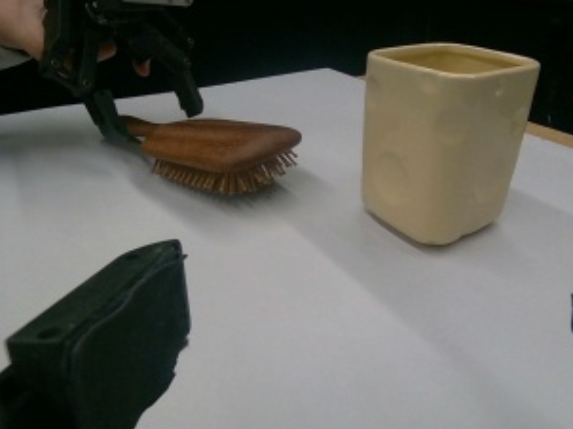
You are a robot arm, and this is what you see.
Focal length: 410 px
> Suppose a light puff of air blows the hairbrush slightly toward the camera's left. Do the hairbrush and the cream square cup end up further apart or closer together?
further apart
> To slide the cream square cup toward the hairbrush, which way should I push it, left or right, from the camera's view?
left
